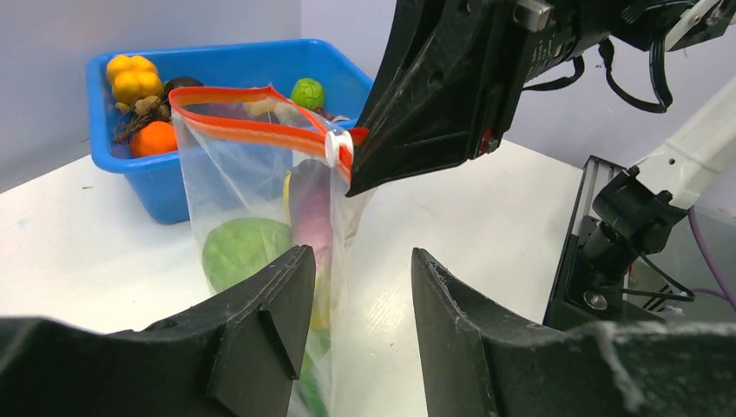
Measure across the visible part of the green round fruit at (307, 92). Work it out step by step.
Actual size: about 6.0 cm
Endpoints: (294, 87), (325, 100)
Size in the image = sqrt((325 - 294)^2 + (100 - 87)^2) = 34 px
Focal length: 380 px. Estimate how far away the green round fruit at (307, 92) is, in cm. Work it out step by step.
Distance = focal length * actual size / size in the image = 380 * 6.0 / 34 = 67.1 cm
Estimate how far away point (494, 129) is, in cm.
21.8
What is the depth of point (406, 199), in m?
0.599
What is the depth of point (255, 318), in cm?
8.4
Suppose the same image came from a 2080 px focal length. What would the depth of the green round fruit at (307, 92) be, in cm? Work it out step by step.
Distance = focal length * actual size / size in the image = 2080 * 6.0 / 34 = 367.1 cm
